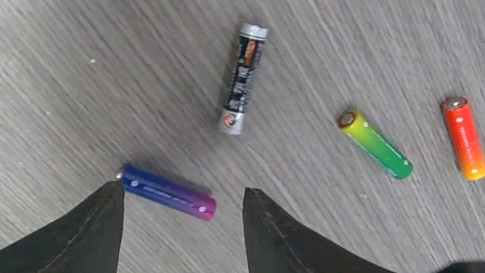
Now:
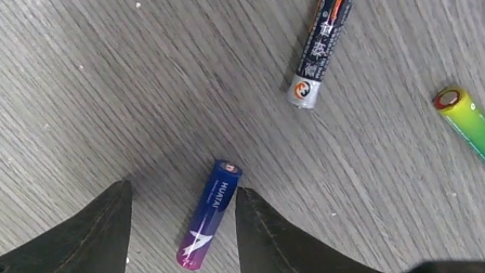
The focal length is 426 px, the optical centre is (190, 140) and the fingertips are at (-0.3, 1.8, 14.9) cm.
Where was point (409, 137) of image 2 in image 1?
[323, 152]
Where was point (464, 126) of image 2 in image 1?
[362, 140]
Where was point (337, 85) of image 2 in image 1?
[259, 114]
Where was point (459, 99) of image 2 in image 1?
[354, 119]
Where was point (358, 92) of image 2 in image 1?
[277, 119]
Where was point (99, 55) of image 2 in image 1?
[62, 103]
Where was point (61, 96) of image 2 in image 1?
[32, 138]
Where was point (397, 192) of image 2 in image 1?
[319, 198]
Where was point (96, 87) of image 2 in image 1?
[62, 128]
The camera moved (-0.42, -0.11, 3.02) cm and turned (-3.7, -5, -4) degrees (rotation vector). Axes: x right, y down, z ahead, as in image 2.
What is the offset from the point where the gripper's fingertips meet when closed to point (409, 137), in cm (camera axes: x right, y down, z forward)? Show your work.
In image 1: (323, 152)
Lens distortion: small
Corrected for the turn = (323, 152) rotated by (3.7, 5, 4) degrees = (365, 135)
Parallax in x = 365 - 409 = -44 px
Pixels from centre = 365 - 190 = 175 px
Depth = (focal length · move right - pixels from centre · move ahead) / parallax = (426 · (-0.42) - 175 · 3.02) / (-44) = (-178.92 - 528.5) / (-44) = -707.42 / (-44) = 16.1 cm
Right of the camera = (x - centre x) · depth / focal length = (409 - 190) · 16.1 / 426 = 8.3 cm
Down from the camera = (y - centre y) · depth / focal length = (137 - 140) · 16.1 / 426 = -0.1 cm
Offset = (right, down, depth) - fingertips = (8.3, -0.1, 16.1) - (-0.3, 1.8, 14.9) = (8.6, -1.9, 1.2) cm
Between the fingers? no
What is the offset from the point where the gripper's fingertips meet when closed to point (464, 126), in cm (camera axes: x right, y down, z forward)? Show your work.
In image 1: (362, 140)
Lens distortion: small
Corrected for the turn = (362, 140) rotated by (3.7, 5, 4) degrees = (408, 126)
Parallax in x = 408 - 464 = -56 px
Pixels from centre = 408 - 190 = 218 px
Depth = (focal length · move right - pixels from centre · move ahead) / parallax = (426 · (-0.42) - 218 · 3.02) / (-56) = (-178.92 - 658.36) / (-56) = -837.28 / (-56) = 15.0 cm
Right of the camera ≈ 9.9 cm
Down from the camera ≈ -0.5 cm
Offset = (right, down, depth) - fingertips = (9.9, -0.5, 15.0) - (-0.3, 1.8, 14.9) = (10.2, -2.3, 0.1) cm
Between the fingers? no
